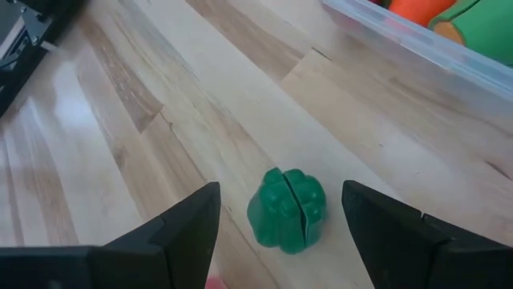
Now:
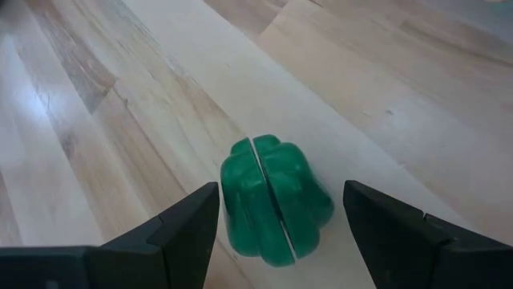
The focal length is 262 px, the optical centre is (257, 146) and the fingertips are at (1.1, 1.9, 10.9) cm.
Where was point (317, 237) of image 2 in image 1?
[319, 233]
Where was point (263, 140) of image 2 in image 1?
[292, 173]
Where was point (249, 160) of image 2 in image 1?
[283, 188]
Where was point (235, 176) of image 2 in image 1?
[271, 199]
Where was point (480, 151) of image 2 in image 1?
[448, 179]
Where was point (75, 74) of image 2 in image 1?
[127, 99]
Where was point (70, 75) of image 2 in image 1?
[122, 100]
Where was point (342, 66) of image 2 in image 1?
[346, 107]
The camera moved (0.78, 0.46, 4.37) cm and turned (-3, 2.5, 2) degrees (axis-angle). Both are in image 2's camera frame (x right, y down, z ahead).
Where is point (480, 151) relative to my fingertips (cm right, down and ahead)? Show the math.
Match in image 1: (448, 179)
Lens distortion: small
Corrected for the turn = (448, 179) rotated by (3, -2.5, -2) degrees = (431, 158)
Disparity in x = 431 - 480 = -49 px
Pixels from centre = 431 - 257 = 174 px
Depth = (focal length * move right - pixels from centre * move ahead) / disparity = (262 * 0.78 - 174 * 4.37) / (-49) = (204.36 - 760.38) / (-49) = -556.02 / (-49) = 11.3 cm
Right of the camera: about 9.8 cm
Down from the camera: about 0.2 cm
Offset = (right, down, depth) - fingertips = (9.8, 0.2, 11.3) - (1.1, 1.9, 10.9) = (8.7, -1.7, 0.4) cm
Is that point where the fingertips would close? no
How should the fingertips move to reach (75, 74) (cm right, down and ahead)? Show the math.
Match in image 1: (127, 99)
Lens distortion: small
Corrected for the turn = (127, 99) rotated by (3, -2.5, -2) degrees = (109, 88)
Disparity in x = 109 - 75 = 34 px
Pixels from centre = 109 - 257 = -148 px
Depth = (focal length * move right - pixels from centre * move ahead) / disparity = (262 * 0.78 - (-148) * 4.37) / 34 = (204.36 - (-646.76)) / 34 = 851.12 / 34 = 25.0 cm
Right of the camera: about -17.6 cm
Down from the camera: about -7.0 cm
Offset = (right, down, depth) - fingertips = (-17.6, -7.0, 25.0) - (1.1, 1.9, 10.9) = (-18.7, -8.9, 14.1) cm
Is that point where the fingertips would close? no
